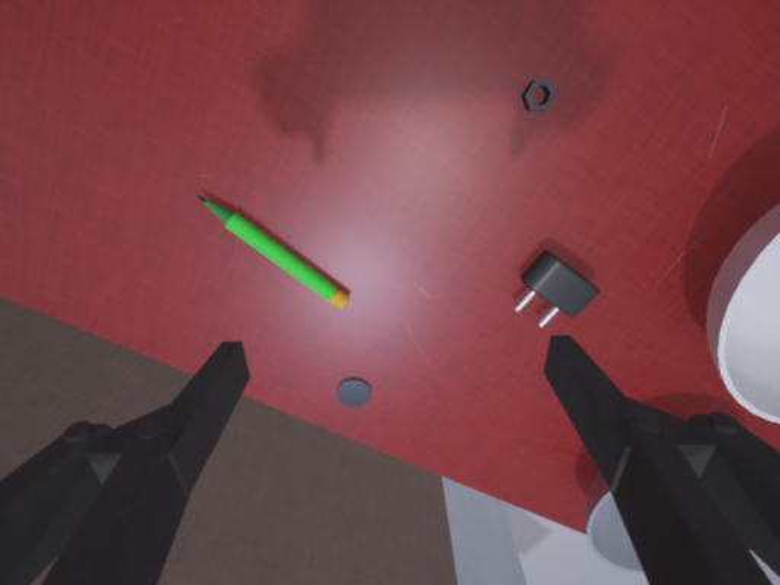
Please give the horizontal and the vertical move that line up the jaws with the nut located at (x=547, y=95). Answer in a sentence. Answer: The move is 7 cm to the right and 7 cm up.
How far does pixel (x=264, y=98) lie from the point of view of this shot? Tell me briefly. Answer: 19 cm, roughly.
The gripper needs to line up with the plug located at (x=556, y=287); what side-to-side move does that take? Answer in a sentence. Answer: It's 9 cm to the right.
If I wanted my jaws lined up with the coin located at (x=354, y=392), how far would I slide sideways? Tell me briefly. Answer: 3 cm to the left, more or less.
